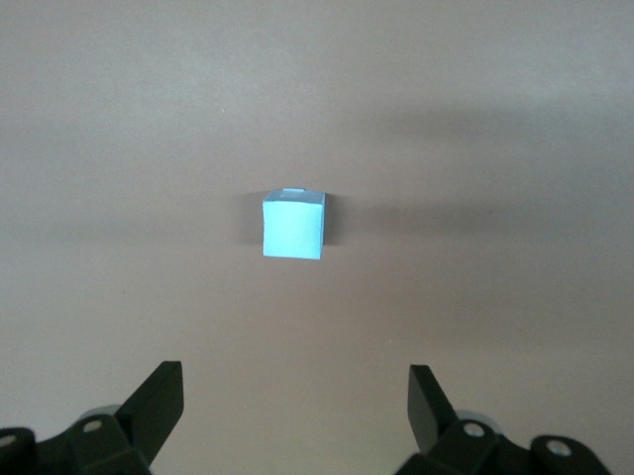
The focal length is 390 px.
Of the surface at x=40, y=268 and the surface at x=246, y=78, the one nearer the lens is the surface at x=246, y=78.
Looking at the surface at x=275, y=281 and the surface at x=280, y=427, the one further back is the surface at x=280, y=427.
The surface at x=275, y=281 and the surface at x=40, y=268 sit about 304 millimetres from each other.
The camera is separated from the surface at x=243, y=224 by 453 millimetres.
